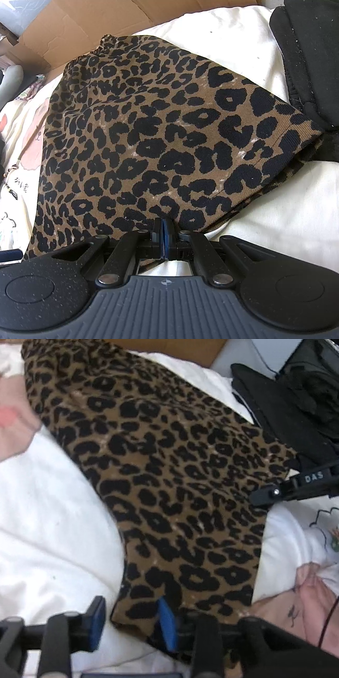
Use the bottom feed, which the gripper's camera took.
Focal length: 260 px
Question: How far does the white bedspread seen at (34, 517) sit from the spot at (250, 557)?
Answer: 7.7 in

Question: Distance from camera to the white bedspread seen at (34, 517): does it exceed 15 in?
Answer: no

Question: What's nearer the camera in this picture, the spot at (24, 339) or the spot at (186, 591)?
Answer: the spot at (186, 591)

